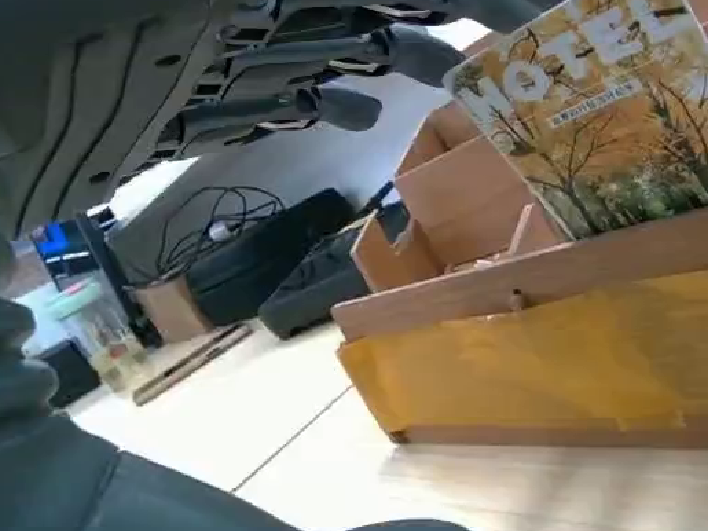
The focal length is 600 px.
Let me know the depth of pixel (455, 85).
About 13.1 cm
farther from camera: pixel (85, 367) than pixel (532, 37)? True or false?
True
Estimate the camera's range to pixel (312, 226).
About 83.3 cm
what is distance between pixel (455, 85) and pixel (532, 37)
About 2.2 cm
